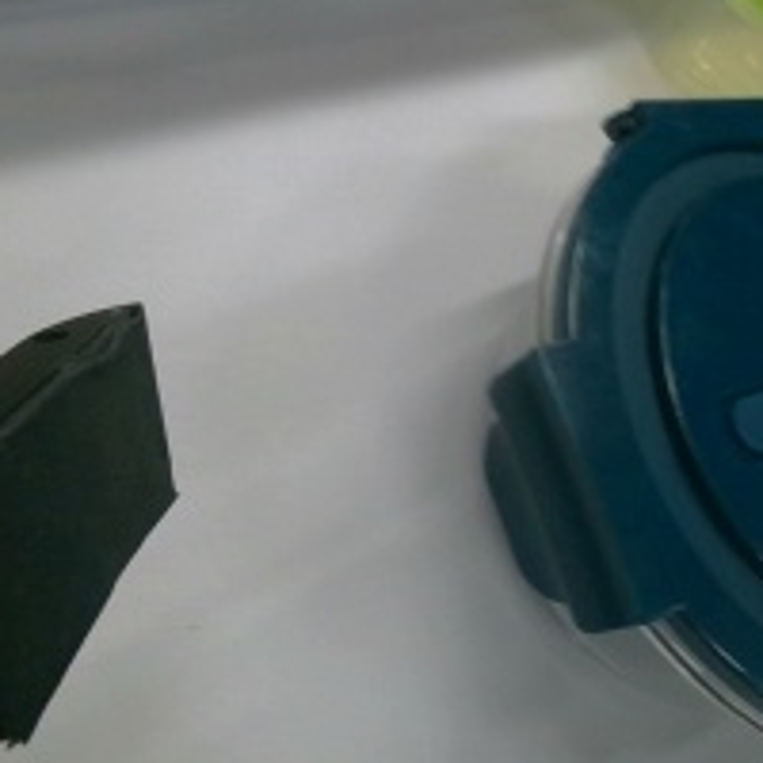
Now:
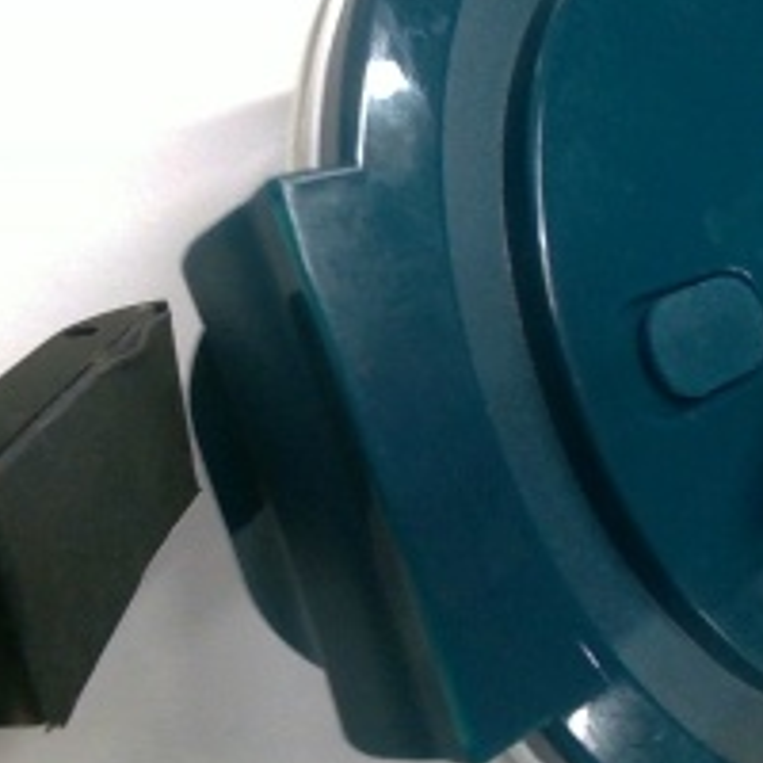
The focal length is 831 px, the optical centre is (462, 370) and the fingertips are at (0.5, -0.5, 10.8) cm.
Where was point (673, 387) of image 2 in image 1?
[750, 446]
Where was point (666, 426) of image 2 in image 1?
[748, 468]
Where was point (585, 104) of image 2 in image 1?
[693, 293]
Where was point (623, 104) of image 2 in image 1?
[716, 293]
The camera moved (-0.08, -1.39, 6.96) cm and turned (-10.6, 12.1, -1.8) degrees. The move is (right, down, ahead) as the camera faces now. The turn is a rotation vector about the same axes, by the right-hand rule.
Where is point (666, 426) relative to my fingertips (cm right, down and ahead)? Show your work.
In image 1: (748, 468)
Lens distortion: small
Without the rotation = (748, 468) rotated by (10.6, -12.1, 1.8) degrees = (560, 318)
Parallax in y = 318 − 426 = -108 px
Pixels from centre = 318 − 370 = -52 px
Depth = (focal length × move down − pixels from centre × move ahead) ÷ parallax = (831 × (-1.39) − (-52) × 6.96) ÷ (-108) = (-1155.09 − (-361.92)) ÷ (-108) = -793.17 ÷ (-108) = 7.3 cm
Right of the camera = (x − centre x) × depth ÷ focal length = (666 − 462) × 7.3 ÷ 831 = 1.8 cm
Down from the camera = (y − centre y) × depth ÷ focal length = (426 − 370) × 7.3 ÷ 831 = 0.5 cm
Offset = (right, down, depth) − fingertips = (1.8, 0.5, 7.3) − (0.5, -0.5, 10.8) = (1.3, 1.0, -3.5) cm
Between the fingers? maybe
